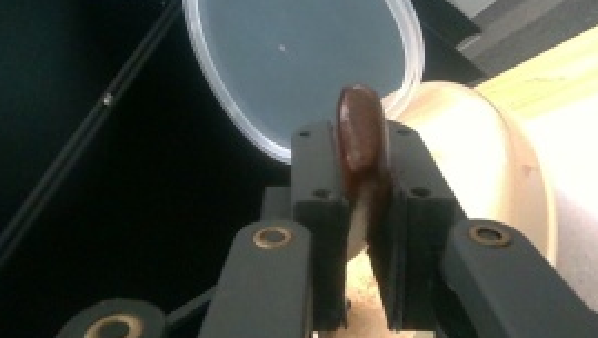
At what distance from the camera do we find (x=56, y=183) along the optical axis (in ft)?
3.75

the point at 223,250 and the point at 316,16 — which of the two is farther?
the point at 223,250

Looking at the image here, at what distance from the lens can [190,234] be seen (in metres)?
1.28

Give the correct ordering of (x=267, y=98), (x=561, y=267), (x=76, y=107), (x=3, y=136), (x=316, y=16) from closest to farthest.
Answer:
(x=561, y=267), (x=316, y=16), (x=267, y=98), (x=3, y=136), (x=76, y=107)

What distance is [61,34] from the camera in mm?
1227

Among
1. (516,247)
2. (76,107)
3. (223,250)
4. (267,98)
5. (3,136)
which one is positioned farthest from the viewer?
(223,250)

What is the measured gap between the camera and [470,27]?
77.90 inches

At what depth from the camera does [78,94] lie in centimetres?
121.4

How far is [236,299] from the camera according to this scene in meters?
0.06

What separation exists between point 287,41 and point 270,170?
1.19 meters

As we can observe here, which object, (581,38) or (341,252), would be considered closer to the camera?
(341,252)

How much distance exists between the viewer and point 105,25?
1.29m

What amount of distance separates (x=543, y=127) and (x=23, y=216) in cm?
108.9

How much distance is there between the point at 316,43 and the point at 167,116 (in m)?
1.14

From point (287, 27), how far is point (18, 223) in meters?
1.06

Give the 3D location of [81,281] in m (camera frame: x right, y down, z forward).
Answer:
(-0.497, 0.255, 1.132)

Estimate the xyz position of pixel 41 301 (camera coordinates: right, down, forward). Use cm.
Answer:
(-56.3, 28.7, 108.5)

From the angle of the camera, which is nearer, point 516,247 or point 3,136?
point 516,247

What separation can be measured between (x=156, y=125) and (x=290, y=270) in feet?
4.22

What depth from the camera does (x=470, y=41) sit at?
199.4cm

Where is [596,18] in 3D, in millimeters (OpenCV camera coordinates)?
(922, -464, 1437)

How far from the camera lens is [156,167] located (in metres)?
1.27

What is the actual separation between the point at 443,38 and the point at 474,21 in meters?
0.18
